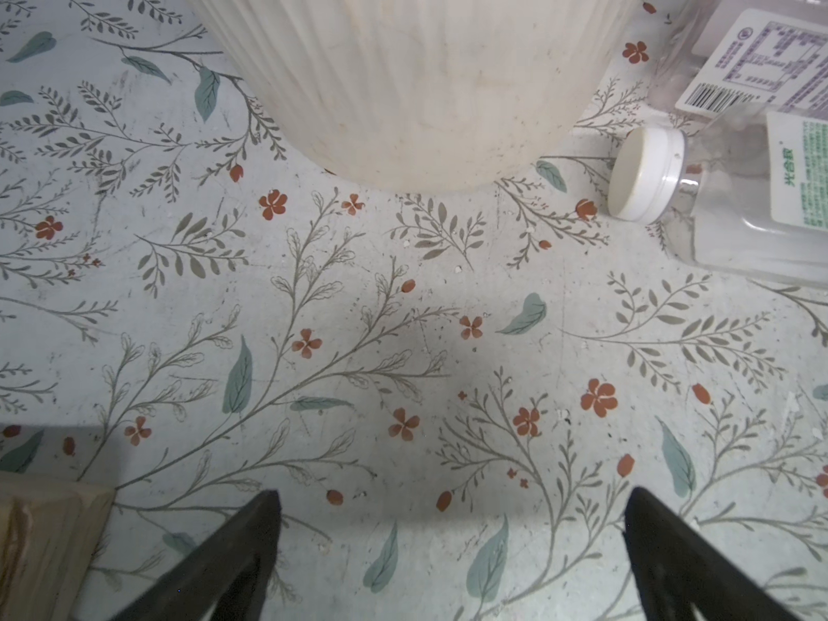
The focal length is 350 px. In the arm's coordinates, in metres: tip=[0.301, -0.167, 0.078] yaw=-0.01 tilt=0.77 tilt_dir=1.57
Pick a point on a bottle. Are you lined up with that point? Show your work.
Bottle: at (793, 199)
Spot straight below the gripper: (451, 474)
Gap right in the picture ≈ 0.142 m
Gap up in the picture ≈ 0.103 m
Picture right, in the arm's axes = (cos(yaw), sin(yaw)) = (cos(-0.01), sin(-0.01)) = (1.000, -0.010)
Picture up, in the arm's axes = (-sin(yaw), cos(yaw)) = (0.010, 1.000)
Move = gap right × picture right + gap up × picture up = 0.142 × (1.000, -0.010) + 0.103 × (0.010, 1.000) = (0.143, 0.102) m
Target = tip + move = (0.301, -0.167) + (0.143, 0.102) = (0.444, -0.065) m
Length of the move = √(0.143² + 0.102²) = 0.176 m
Lined up (within 0.02 m)? 0.176 ≥ 0.02, so no
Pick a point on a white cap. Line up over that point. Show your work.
White cap: at (652, 151)
Spot straight below the gripper: (451, 474)
Gap right in the picture ≈ 0.087 m
Gap up in the picture ≈ 0.125 m
Picture right, in the arm's axes = (cos(yaw), sin(yaw)) = (cos(-0.01), sin(-0.01)) = (1.000, -0.010)
Picture up, in the arm's axes = (-sin(yaw), cos(yaw)) = (0.010, 1.000)
Move = gap right × picture right + gap up × picture up = 0.087 × (1.000, -0.010) + 0.125 × (0.010, 1.000) = (0.088, 0.124) m
Target = tip + move = (0.301, -0.167) + (0.088, 0.124) = (0.389, -0.043) m
Length of the move = √(0.088² + 0.124²) = 0.152 m
Lined up to begin with (within 0.02 m)? 0.152 ≥ 0.02, so no
